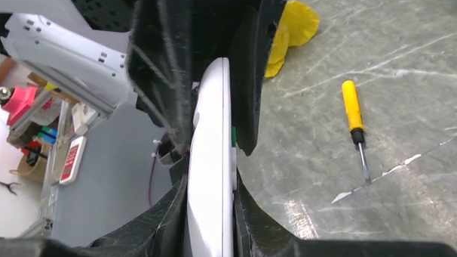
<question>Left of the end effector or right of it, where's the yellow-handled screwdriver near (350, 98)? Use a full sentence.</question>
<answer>Horizontally, the yellow-handled screwdriver near (350, 98) is offset from the gripper to the right.</answer>
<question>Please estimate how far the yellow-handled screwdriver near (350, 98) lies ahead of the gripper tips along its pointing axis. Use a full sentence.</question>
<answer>The approach-axis offset between the TCP and the yellow-handled screwdriver near (350, 98) is 22.6 centimetres.</answer>
